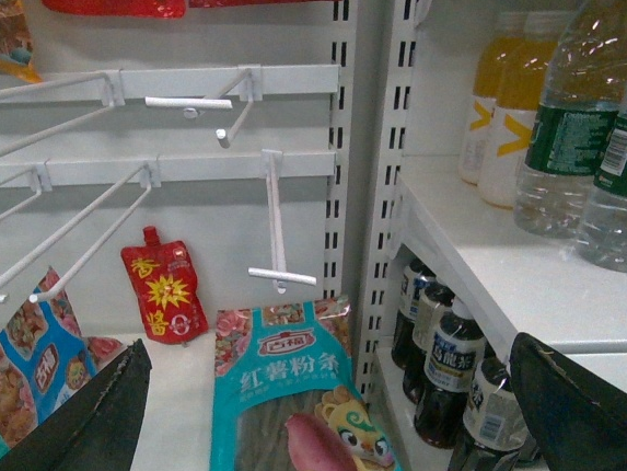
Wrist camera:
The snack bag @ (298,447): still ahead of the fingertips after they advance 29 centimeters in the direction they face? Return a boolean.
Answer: False
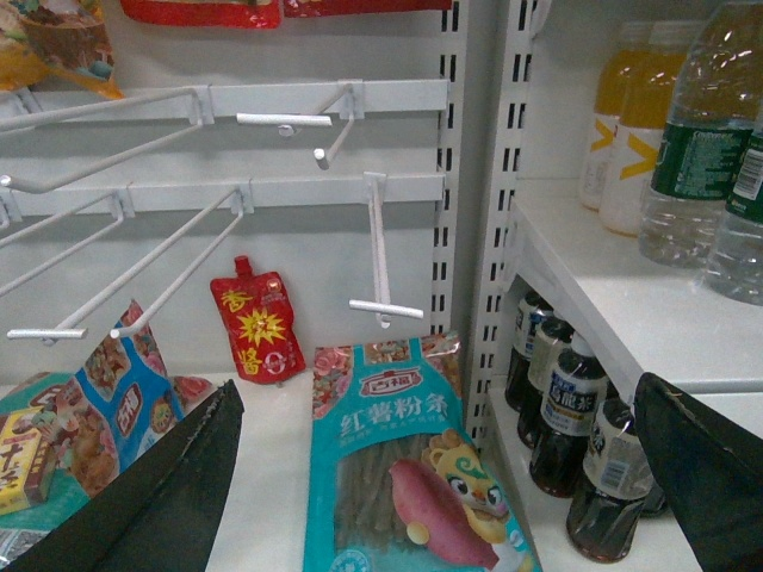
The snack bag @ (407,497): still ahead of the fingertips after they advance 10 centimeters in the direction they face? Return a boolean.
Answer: True
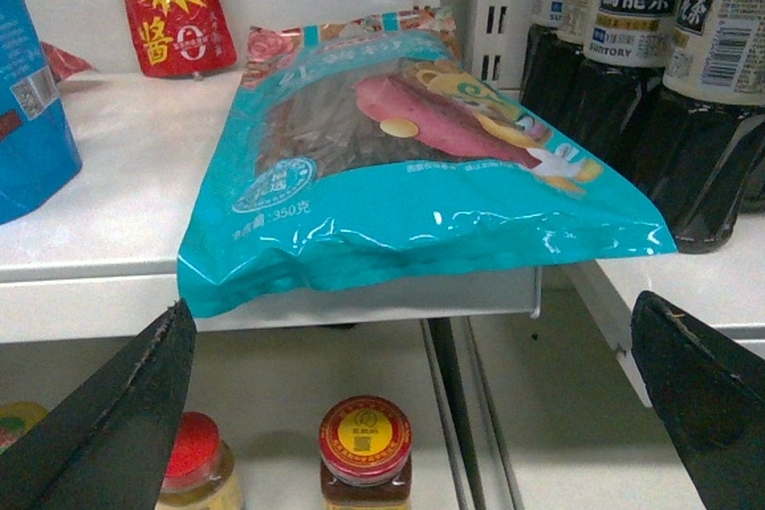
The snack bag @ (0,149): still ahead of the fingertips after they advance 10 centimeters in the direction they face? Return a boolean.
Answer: True
